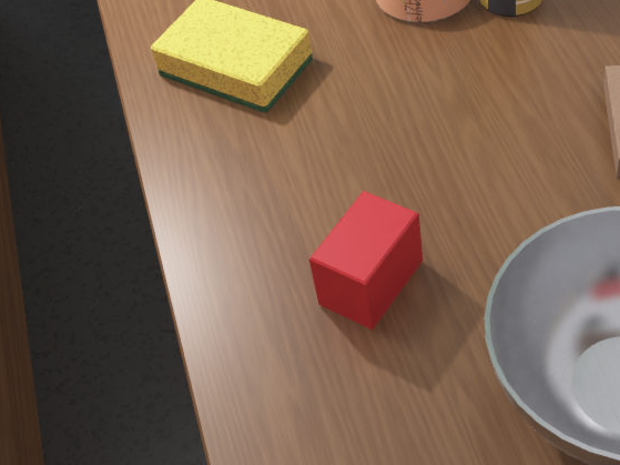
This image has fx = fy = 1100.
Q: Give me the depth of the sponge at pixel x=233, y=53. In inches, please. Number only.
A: 34.2
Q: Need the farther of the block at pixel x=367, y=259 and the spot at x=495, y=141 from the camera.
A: spot at x=495, y=141
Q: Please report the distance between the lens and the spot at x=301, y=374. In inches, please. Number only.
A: 28.0
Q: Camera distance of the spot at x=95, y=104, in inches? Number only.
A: 74.8
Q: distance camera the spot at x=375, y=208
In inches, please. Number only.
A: 28.4
